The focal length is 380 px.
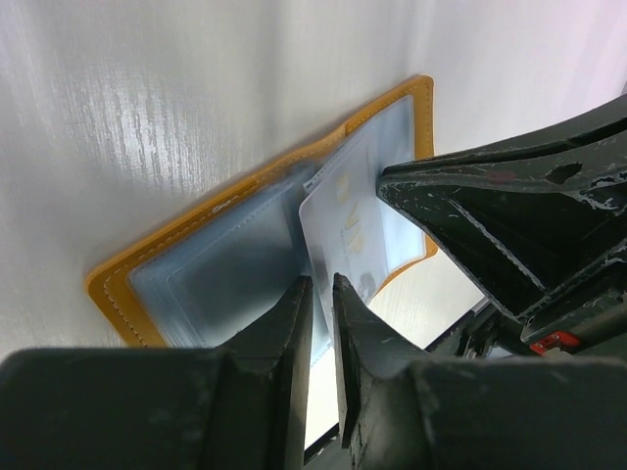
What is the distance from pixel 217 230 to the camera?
0.12 m

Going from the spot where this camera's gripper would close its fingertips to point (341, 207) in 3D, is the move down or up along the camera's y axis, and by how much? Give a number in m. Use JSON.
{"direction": "up", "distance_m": 0.031}

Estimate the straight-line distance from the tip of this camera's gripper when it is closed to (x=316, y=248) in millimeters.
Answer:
14

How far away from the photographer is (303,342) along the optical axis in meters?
0.11

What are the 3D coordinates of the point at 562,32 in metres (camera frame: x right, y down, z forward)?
(0.177, -0.147, 0.274)

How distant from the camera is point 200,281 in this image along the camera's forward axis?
0.390 ft

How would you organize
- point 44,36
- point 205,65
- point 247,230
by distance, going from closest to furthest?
point 44,36 → point 205,65 → point 247,230

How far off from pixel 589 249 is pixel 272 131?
0.11 metres

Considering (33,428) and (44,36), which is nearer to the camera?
(33,428)

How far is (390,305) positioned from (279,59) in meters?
0.17

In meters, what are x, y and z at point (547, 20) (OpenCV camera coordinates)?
(0.149, -0.140, 0.246)

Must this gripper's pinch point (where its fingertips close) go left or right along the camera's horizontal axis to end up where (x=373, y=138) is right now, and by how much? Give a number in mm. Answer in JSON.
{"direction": "right", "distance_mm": 22}

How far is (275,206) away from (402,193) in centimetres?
6.4

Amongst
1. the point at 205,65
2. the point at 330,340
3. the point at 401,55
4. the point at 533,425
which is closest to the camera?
the point at 533,425

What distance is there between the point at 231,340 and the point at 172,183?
0.05m

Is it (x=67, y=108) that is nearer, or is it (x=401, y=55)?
(x=67, y=108)

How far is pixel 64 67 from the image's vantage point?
0.262ft

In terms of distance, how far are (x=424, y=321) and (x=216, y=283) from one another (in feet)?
0.73

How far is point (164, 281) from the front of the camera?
0.11 metres

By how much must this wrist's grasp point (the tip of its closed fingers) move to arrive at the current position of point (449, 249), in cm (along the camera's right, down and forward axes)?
(5.5, -1.3, 1.6)

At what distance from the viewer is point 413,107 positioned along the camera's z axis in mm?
173

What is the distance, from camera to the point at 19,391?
32 millimetres

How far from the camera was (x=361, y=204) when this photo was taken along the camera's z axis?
0.17 metres

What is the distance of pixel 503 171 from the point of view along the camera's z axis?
130 millimetres

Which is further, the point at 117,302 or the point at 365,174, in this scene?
the point at 365,174

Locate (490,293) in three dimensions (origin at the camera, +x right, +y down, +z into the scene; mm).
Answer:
(70, 23, 155)

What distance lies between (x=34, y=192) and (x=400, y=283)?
0.20m
